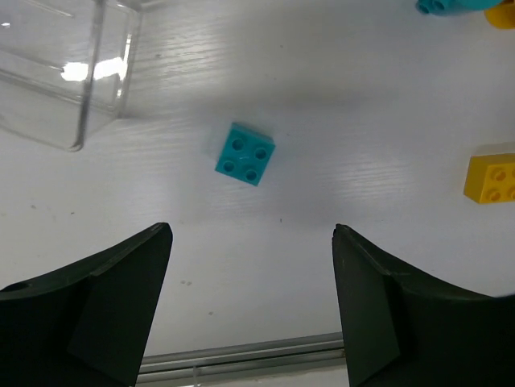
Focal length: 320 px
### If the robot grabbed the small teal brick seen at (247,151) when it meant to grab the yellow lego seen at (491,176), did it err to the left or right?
left

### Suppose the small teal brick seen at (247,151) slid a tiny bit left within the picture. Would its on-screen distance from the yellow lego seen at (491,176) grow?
yes

